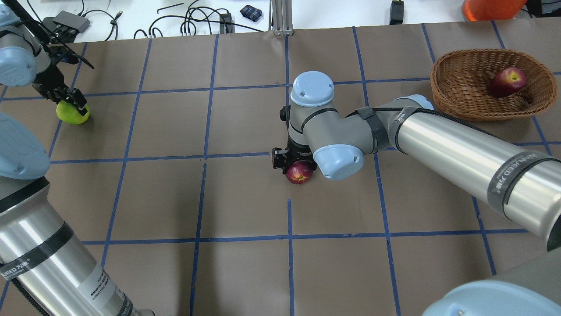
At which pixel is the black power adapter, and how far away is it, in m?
(396, 8), 1.171 m
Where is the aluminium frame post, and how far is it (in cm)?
(280, 17), 99.9 cm
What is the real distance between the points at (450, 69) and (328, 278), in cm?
72.2
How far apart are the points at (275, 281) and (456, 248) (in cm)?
45.5
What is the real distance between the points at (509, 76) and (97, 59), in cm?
131.0
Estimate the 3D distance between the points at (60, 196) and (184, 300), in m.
0.475
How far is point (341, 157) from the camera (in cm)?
49.3
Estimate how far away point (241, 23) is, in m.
1.213
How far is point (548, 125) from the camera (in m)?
0.872
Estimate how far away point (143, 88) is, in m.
1.008
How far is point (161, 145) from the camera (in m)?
0.915
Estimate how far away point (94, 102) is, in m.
0.987
